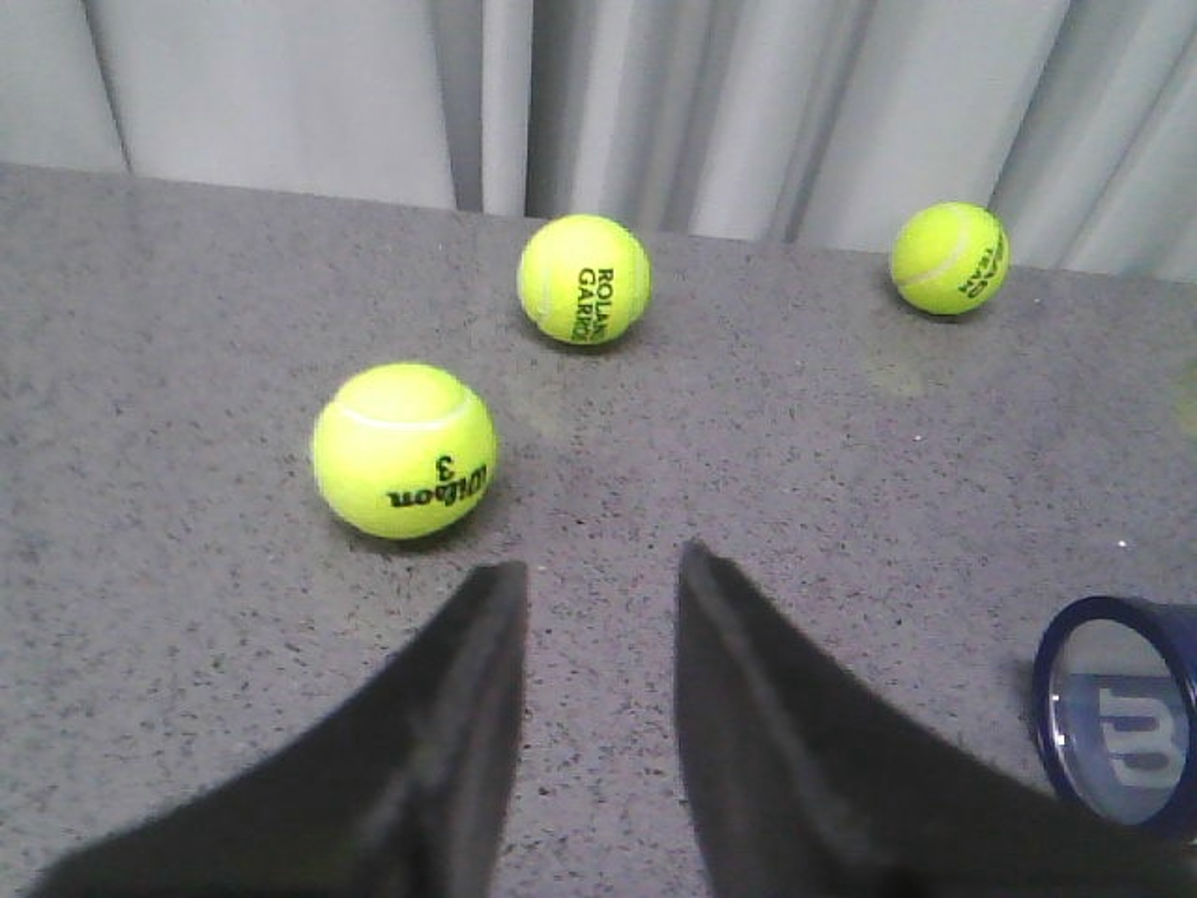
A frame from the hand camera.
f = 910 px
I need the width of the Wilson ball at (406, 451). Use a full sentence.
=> The true width of the Wilson ball at (406, 451) is 2.7 in.
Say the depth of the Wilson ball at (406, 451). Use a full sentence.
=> In camera coordinates, the Wilson ball at (406, 451) has a depth of 12.9 in.
